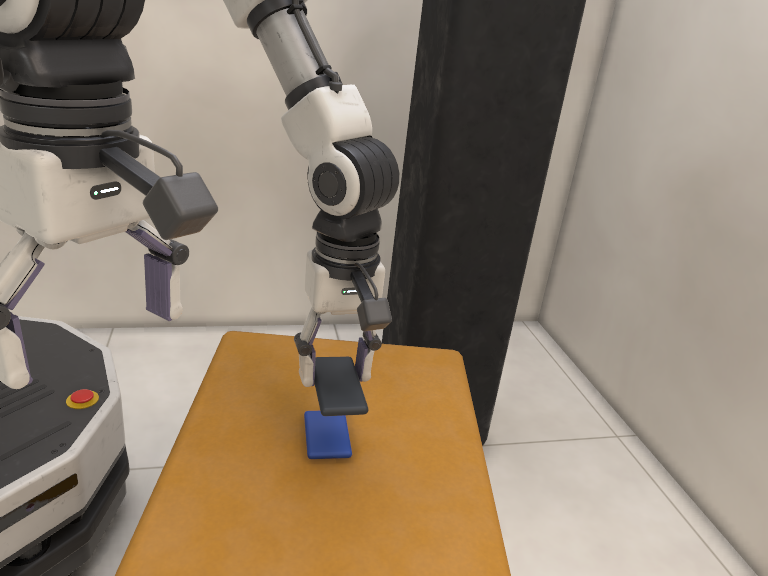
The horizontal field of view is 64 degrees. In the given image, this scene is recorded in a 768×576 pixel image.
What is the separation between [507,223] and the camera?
1.102 m

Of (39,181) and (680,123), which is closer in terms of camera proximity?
(39,181)

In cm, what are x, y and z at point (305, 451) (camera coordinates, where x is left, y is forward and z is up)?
(8.8, 69.0, -18.3)

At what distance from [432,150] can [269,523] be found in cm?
66.6

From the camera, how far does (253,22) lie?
1.849 feet

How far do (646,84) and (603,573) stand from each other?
1061 millimetres

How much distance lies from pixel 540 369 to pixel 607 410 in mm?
212

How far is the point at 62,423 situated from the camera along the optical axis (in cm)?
92.9

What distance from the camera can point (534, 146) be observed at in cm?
104.6

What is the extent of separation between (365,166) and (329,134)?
43mm

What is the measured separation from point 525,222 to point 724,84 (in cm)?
50.7

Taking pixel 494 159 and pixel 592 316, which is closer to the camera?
pixel 494 159

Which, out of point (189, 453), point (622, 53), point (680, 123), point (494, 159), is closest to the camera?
point (189, 453)

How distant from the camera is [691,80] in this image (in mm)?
1292

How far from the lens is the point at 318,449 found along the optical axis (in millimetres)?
682

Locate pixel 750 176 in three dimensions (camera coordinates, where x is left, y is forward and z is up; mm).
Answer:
(-682, 1145, 207)

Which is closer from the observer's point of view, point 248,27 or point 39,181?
point 39,181

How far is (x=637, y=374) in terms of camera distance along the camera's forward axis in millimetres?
1467

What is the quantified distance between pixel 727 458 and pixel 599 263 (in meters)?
0.586

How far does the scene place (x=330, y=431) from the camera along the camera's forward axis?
71.1 centimetres

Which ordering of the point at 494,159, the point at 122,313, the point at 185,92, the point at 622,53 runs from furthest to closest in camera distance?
the point at 122,313 > the point at 622,53 > the point at 185,92 > the point at 494,159

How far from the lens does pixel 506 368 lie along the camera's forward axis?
1679 millimetres

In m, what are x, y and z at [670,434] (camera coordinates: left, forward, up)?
(-0.631, 1.356, -0.323)
